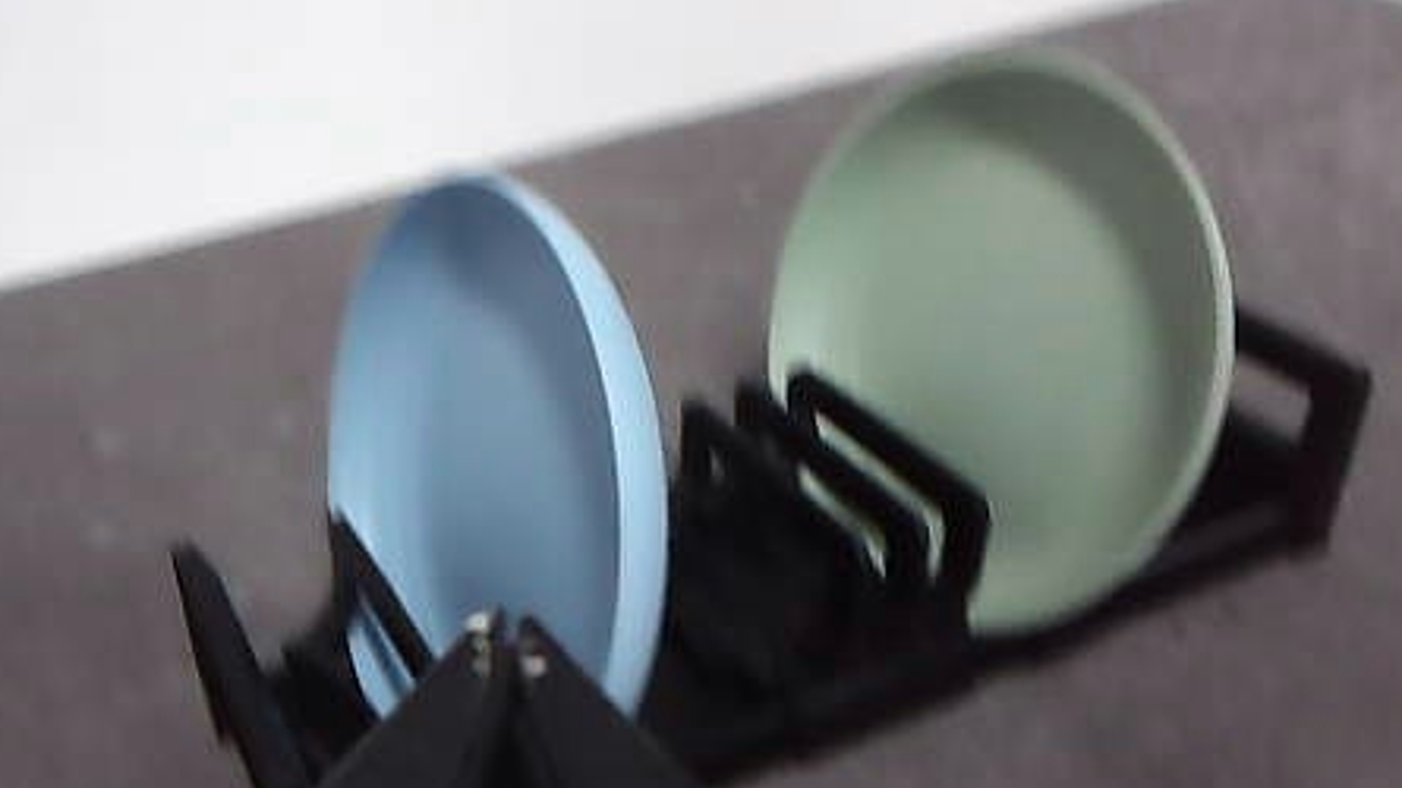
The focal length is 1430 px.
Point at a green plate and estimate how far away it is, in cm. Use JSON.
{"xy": [1003, 272], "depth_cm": 51.5}
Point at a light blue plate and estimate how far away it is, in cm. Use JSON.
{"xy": [493, 408], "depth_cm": 45.2}
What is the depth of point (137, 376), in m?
0.701
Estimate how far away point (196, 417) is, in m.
0.664
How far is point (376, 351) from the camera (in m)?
0.491
